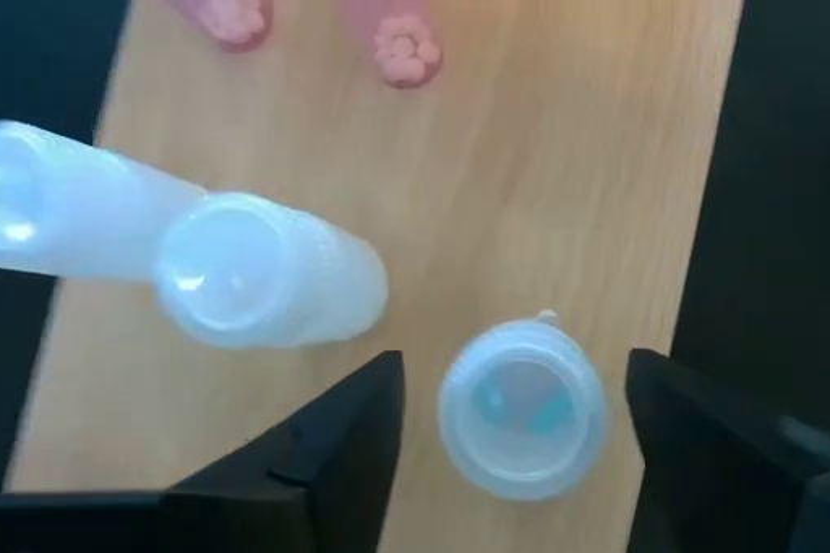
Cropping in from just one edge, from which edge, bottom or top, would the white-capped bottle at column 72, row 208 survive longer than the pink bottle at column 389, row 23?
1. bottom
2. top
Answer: 2. top
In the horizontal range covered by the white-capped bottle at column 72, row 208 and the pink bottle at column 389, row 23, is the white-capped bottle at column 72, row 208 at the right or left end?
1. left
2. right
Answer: 1. left
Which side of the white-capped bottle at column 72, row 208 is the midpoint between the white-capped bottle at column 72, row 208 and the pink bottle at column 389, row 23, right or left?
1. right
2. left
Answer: 1. right
